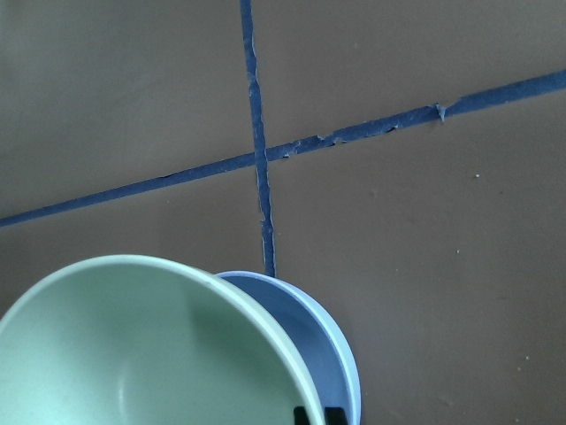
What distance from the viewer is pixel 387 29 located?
263 millimetres

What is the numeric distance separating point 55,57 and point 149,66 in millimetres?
154

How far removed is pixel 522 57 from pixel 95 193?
365 mm

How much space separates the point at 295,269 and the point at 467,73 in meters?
0.163

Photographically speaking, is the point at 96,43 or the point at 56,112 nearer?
the point at 96,43

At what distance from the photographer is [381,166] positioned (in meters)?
0.259

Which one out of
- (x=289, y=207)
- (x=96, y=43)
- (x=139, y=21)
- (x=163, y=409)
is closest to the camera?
(x=163, y=409)

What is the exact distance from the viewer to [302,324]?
10.00 inches

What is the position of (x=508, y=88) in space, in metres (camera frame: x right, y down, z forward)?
(0.124, -0.068, 0.227)

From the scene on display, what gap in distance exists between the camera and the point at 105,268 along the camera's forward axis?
0.180 metres

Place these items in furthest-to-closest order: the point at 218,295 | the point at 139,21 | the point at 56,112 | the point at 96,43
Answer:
the point at 56,112 > the point at 96,43 > the point at 139,21 > the point at 218,295

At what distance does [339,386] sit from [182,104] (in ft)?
0.827

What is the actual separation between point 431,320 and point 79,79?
404 mm

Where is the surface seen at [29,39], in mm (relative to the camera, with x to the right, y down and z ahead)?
(-299, -202, 479)

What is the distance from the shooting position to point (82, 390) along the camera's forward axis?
202 millimetres

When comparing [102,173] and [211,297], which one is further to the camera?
[102,173]

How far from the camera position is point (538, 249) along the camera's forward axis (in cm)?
21.4

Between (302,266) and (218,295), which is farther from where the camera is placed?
(302,266)

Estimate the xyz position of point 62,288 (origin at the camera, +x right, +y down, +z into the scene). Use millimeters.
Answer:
(-99, 34, 182)

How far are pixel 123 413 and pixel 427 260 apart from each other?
0.185m

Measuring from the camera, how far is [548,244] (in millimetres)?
212

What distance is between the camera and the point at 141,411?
0.208 m

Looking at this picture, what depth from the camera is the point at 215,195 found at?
12.74 inches
